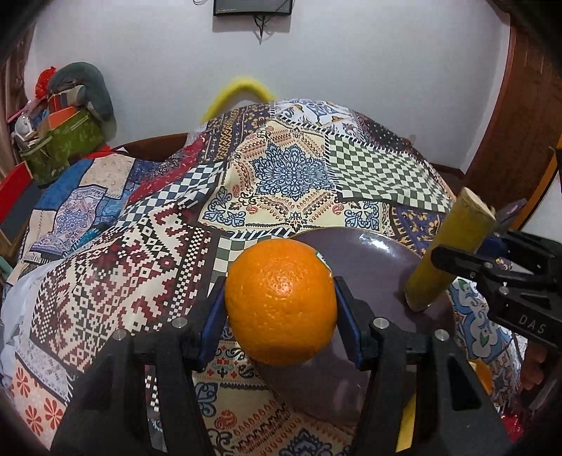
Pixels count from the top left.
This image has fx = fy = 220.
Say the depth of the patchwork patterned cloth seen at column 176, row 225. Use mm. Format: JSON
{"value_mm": 215}
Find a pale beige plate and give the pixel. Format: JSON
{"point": null}
